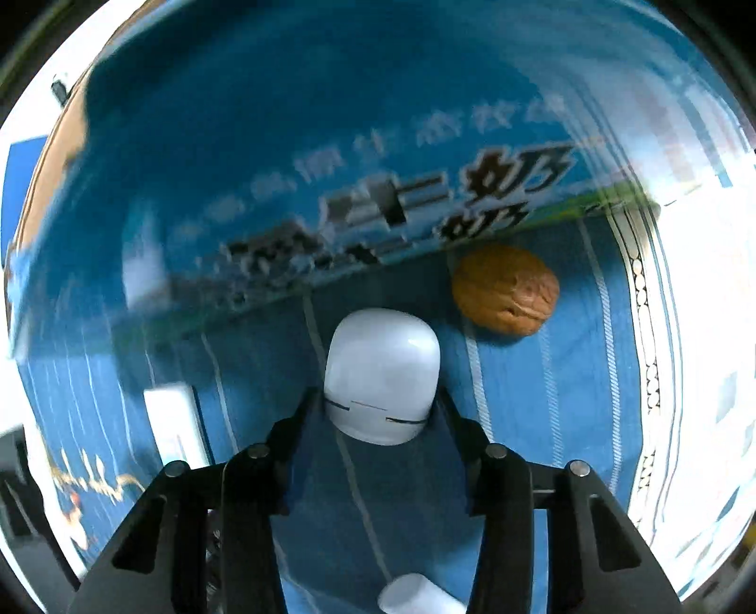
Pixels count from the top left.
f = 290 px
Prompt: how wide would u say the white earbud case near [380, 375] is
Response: 39 mm

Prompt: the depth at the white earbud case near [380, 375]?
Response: Its depth is about 96 mm.

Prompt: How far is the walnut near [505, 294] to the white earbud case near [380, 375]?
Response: I get 50 mm.

